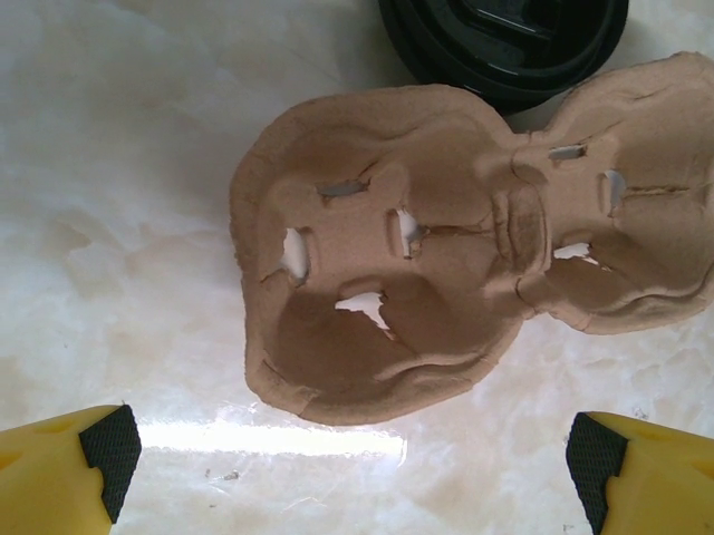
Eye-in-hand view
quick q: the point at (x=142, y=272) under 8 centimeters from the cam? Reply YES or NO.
NO
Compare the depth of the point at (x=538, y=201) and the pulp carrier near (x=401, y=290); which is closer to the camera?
point at (x=538, y=201)
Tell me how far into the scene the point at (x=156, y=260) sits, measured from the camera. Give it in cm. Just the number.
15.6
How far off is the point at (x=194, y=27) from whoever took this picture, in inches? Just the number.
5.9
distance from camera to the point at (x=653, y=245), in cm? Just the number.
20.5
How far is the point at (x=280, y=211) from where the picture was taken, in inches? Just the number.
6.4
